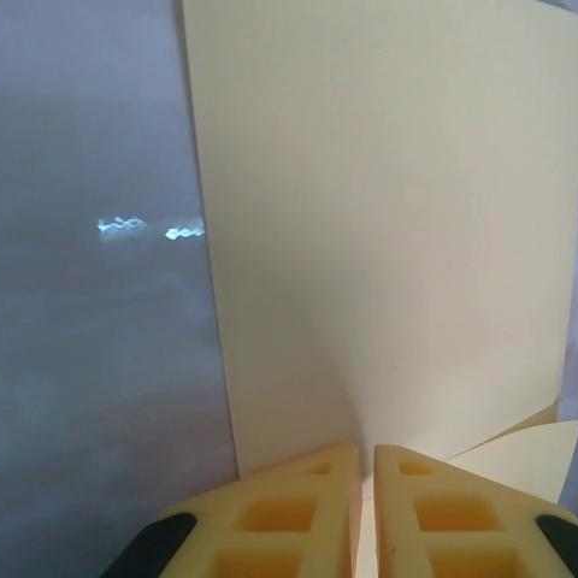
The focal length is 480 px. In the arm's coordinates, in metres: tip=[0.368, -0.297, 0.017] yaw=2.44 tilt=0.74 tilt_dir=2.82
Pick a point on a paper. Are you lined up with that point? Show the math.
Paper: pixel (390, 147)
Where the gripper would land if lowered straight down: (356, 460)
Error right in the picture: about 0.007 m
Error up in the picture: about 0.061 m
Picture right, in the arm's axes = (cos(yaw), sin(yaw)) = (cos(2.44), sin(2.44)) = (-0.764, 0.645)
Picture up, in the arm's axes = (-sin(yaw), cos(yaw)) = (-0.645, -0.764)
Move = error right * picture right + error up * picture up = 0.007 * (-0.764, 0.645) + 0.061 * (-0.645, -0.764) = (-0.045, -0.042) m
Goal = tip + move = (0.368, -0.297) + (-0.045, -0.042) = (0.323, -0.339) m
Distance to move = sqrt((-0.045)^2 + (-0.042)^2) = 0.062 m
Lined up (within 0.02 m)? 0.062 >= 0.02, so no
